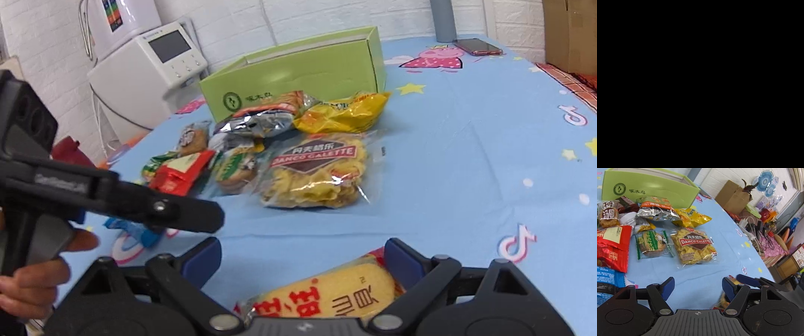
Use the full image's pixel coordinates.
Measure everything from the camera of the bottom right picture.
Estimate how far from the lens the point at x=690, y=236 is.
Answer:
It's 0.240m away.
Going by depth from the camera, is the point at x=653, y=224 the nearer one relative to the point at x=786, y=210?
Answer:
Yes.
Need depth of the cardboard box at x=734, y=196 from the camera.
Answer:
Looks like 0.841m.
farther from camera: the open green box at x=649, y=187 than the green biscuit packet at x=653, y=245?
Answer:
Yes.
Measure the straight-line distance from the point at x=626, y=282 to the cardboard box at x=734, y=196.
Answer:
Roughly 0.963m in a straight line.
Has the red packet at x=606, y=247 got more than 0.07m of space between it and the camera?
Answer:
Yes.
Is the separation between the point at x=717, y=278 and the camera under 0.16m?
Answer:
No.
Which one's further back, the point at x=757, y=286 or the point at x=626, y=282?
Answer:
The point at x=757, y=286, it's more distant.
